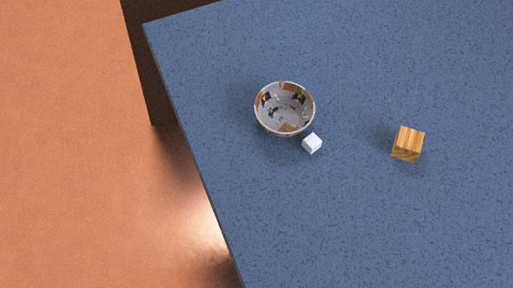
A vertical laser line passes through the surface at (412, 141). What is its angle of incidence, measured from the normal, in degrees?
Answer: 0
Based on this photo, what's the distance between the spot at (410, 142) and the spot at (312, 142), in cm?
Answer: 16
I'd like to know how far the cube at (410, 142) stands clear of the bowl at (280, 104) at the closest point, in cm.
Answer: 14
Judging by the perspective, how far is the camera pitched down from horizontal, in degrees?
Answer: 64
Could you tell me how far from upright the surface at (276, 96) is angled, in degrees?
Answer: 29
